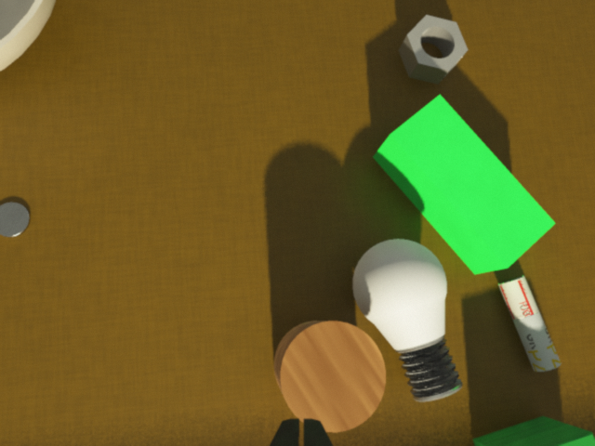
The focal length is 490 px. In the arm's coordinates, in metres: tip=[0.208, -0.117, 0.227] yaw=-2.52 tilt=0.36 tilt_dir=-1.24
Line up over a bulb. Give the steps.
Bulb: pixel (409, 312)
Going straight down, the gripper lands at: (273, 370)
Gap right in the image ≈ 0.061 m
Gap up in the image ≈ 0.029 m
Image right, in the arm's axes = (cos(yaw), sin(yaw)) = (cos(-2.52), sin(-2.52)) = (-0.813, -0.582)
Image up, in the arm's axes = (-sin(yaw), cos(yaw)) = (0.582, -0.813)
Move = gap right · image right + gap up · image up = 0.061 · (-0.813, -0.582) + 0.029 · (0.582, -0.813) = (-0.033, -0.059) m
Goal = tip + move = (0.208, -0.117) + (-0.033, -0.059) = (0.175, -0.176) m
Length of the move = √((-0.033)² + (-0.059)²) = 0.068 m
Lined up to begin with (within 0.02 m)? 0.068 ≥ 0.02, so no
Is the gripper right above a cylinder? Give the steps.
Cylinder: pixel (330, 373)
Going straight down, the gripper lands at: (273, 370)
Gap right in the image ≈ 0.022 m
Gap up in the image ≈ 0.003 m
Image right, in the arm's axes = (cos(yaw), sin(yaw)) = (cos(-2.52), sin(-2.52)) = (-0.813, -0.582)
Image up, in the arm's axes = (-sin(yaw), cos(yaw)) = (0.582, -0.813)
Move = gap right · image right + gap up · image up = 0.022 · (-0.813, -0.582) + 0.003 · (0.582, -0.813) = (-0.016, -0.015) m
Goal = tip + move = (0.208, -0.117) + (-0.016, -0.015) = (0.192, -0.132) m
Length of the move = √((-0.016)² + (-0.015)²) = 0.022 m
Lined up (within 0.02 m)? 0.022 ≥ 0.02, so no
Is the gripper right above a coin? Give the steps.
Coin: pixel (13, 219)
Going straight down, the gripper lands at: (273, 370)
Gap right in the image ≈ -0.137 m
Gap up in the image ≈ 0.077 m
Image right, in the arm's axes = (cos(yaw), sin(yaw)) = (cos(-2.52), sin(-2.52)) = (-0.813, -0.582)
Image up, in the arm's axes = (-sin(yaw), cos(yaw)) = (0.582, -0.813)
Move = gap right · image right + gap up · image up = -0.137 · (-0.813, -0.582) + 0.077 · (0.582, -0.813) = (0.156, 0.017) m
Goal = tip + move = (0.208, -0.117) + (0.156, 0.017) = (0.364, -0.100) m
Length of the move = √(0.156² + 0.017²) = 0.157 m
Lined up (within 0.02 m)? 0.157 ≥ 0.02, so no
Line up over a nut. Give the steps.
Nut: pixel (437, 37)
Going straight down, the gripper lands at: (273, 370)
Gap right in the image ≈ 0.097 m
Gap up in the image ≈ 0.194 m
Image right, in the arm's axes = (cos(yaw), sin(yaw)) = (cos(-2.52), sin(-2.52)) = (-0.813, -0.582)
Image up, in the arm's axes = (-sin(yaw), cos(yaw)) = (0.582, -0.813)
Move = gap right · image right + gap up · image up = 0.097 · (-0.813, -0.582) + 0.194 · (0.582, -0.813) = (0.034, -0.214) m
Goal = tip + move = (0.208, -0.117) + (0.034, -0.214) = (0.242, -0.331) m
Length of the move = √(0.034² + (-0.214)²) = 0.217 m
Lined up to begin with (within 0.02 m)? 0.217 ≥ 0.02, so no
